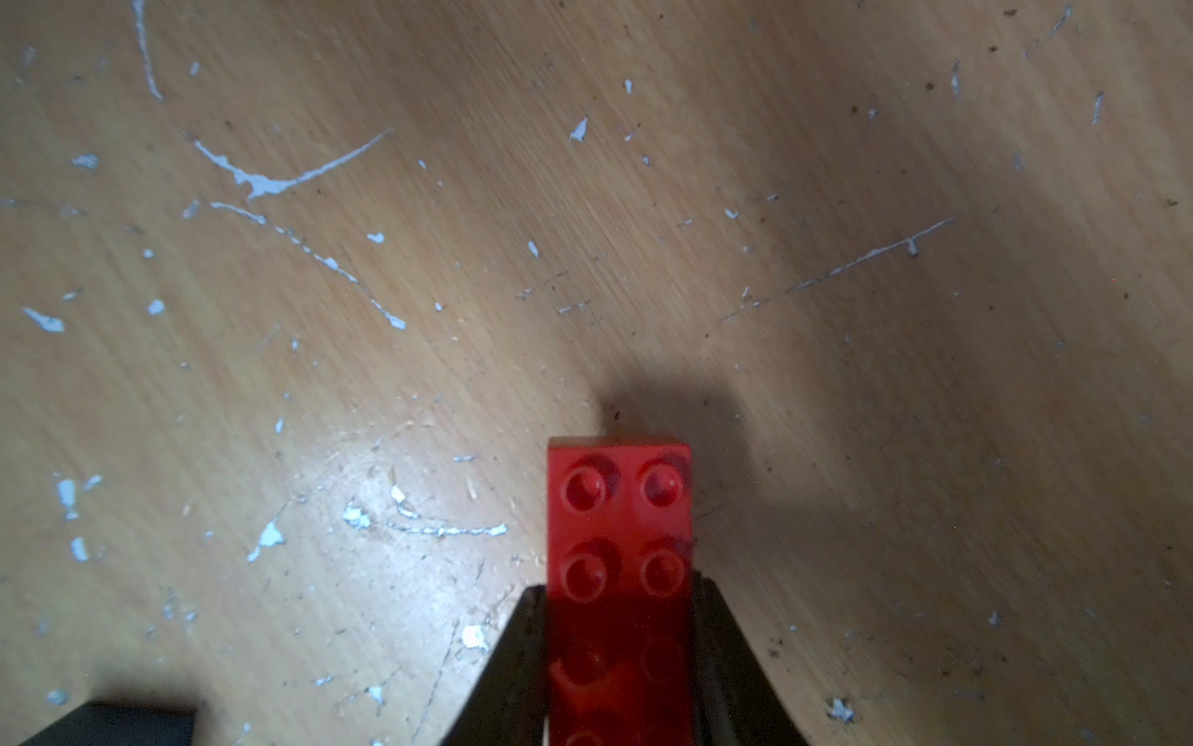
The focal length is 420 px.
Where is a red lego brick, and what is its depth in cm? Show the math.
Pixel: (619, 490)
Edge pixels: (547, 593), (690, 593)
Apparent size = 690 - 547 = 143 px
Physical size: about 2.8 cm
Distance from the camera = focal length * physical size / apparent size = 420 * 2.8 / 143 = 8.2 cm
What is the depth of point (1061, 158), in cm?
13.9
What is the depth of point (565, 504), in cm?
8.0
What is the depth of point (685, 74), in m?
0.133
